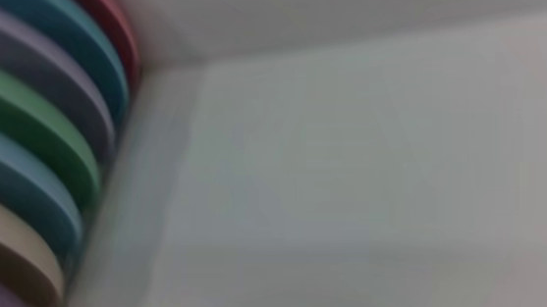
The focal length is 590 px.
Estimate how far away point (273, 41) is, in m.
0.460
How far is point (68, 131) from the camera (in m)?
0.369
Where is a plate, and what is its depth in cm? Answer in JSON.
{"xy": [24, 116], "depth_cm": 34.5}
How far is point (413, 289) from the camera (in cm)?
34.9
